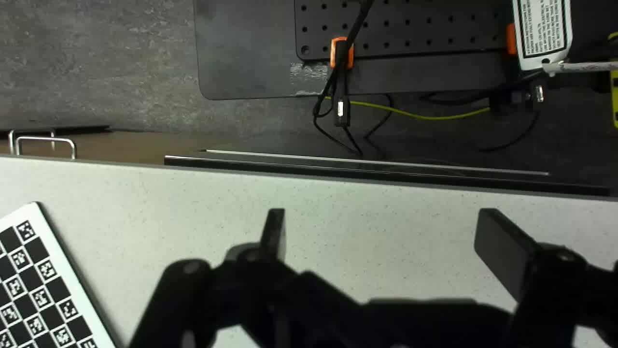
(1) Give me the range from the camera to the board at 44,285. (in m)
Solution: About 0.509 m.
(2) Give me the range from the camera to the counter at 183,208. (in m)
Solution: About 0.466 m.
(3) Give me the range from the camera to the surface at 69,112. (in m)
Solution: About 1.607 m.
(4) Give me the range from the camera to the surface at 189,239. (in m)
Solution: About 0.472 m.
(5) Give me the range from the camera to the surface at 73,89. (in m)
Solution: About 1.584 m.
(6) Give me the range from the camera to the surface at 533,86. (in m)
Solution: About 0.433 m.
